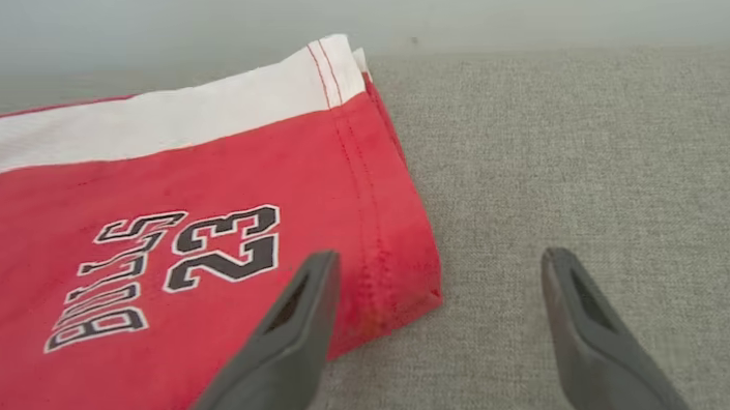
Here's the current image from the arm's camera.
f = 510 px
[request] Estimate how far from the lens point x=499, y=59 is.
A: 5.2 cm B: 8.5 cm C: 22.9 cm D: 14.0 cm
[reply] C
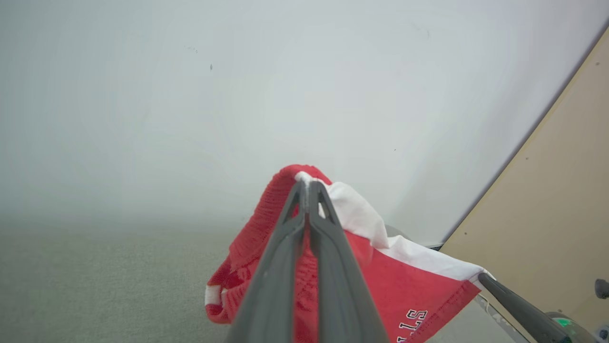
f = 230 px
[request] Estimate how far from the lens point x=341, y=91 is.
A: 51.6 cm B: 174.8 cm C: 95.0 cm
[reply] A
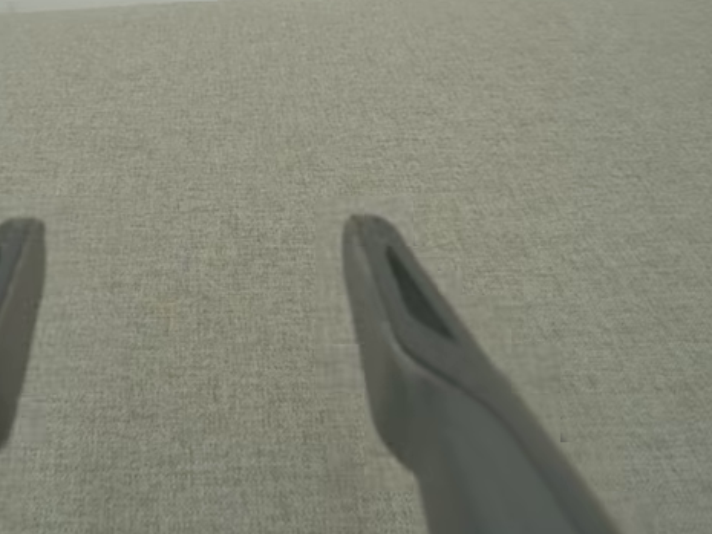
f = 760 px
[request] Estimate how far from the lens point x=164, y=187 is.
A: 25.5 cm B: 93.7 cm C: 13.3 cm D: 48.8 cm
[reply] A
